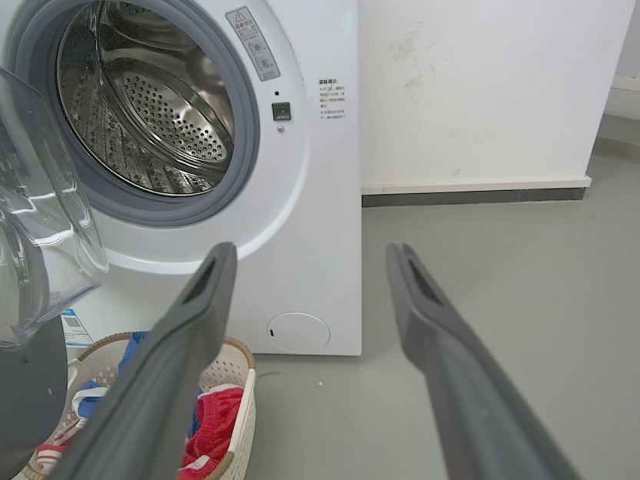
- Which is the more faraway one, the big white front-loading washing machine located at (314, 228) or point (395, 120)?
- Looks like point (395, 120).
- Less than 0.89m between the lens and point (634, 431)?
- Yes.
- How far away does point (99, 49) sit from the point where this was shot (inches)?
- Depth: 30.8in.
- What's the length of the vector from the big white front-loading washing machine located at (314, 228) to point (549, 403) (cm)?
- Looks like 49.3cm.
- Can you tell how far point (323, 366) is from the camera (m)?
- Approximately 0.729m.
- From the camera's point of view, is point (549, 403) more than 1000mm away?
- No.
